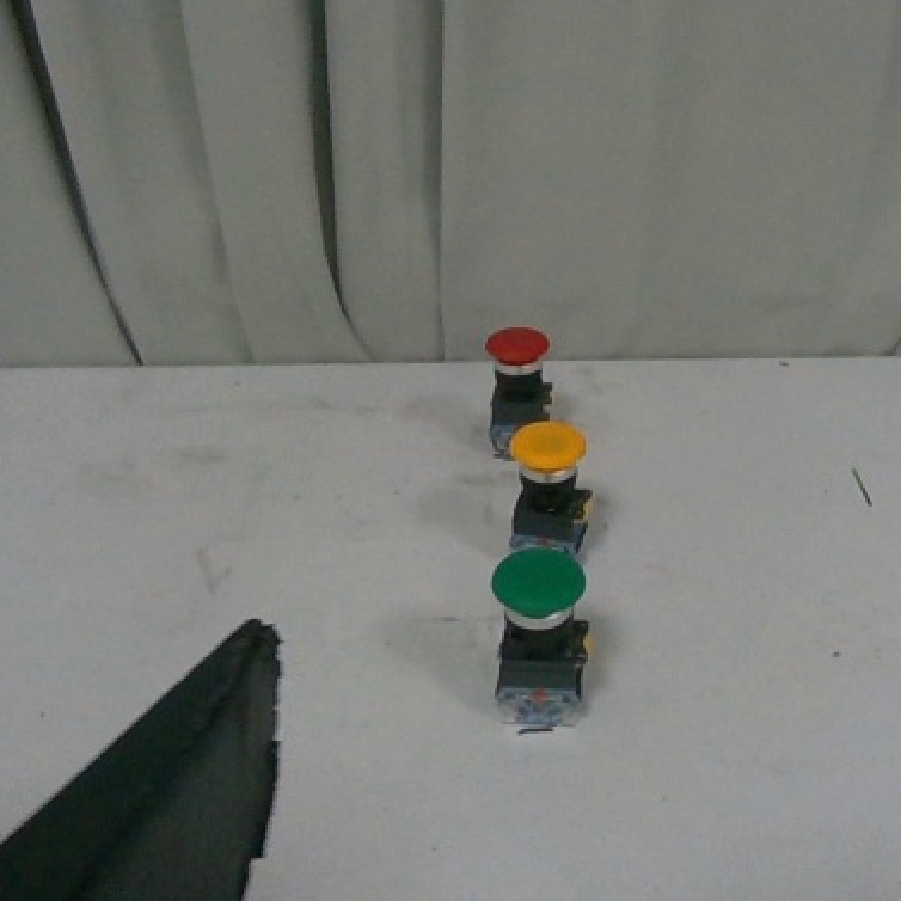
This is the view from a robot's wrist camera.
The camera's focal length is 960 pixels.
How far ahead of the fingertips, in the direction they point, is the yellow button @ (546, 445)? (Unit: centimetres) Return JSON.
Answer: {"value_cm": 32.3}
